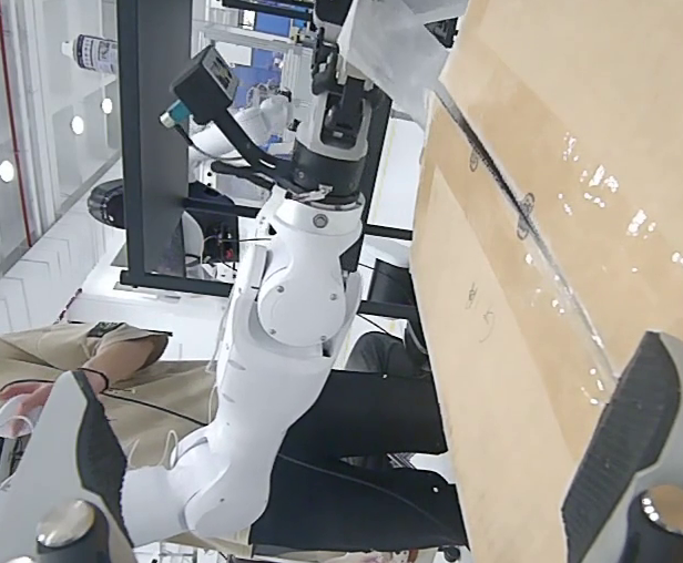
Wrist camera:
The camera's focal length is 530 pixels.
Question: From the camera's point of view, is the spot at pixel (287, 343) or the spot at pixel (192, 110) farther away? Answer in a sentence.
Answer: It's the spot at pixel (287, 343).

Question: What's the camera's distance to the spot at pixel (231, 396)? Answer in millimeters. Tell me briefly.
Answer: Around 517 millimeters.

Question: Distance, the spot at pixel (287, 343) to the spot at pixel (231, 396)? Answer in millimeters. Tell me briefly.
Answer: About 85 millimeters, straight-line.

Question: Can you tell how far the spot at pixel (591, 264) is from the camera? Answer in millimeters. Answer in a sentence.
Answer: I'd say 158 millimeters.

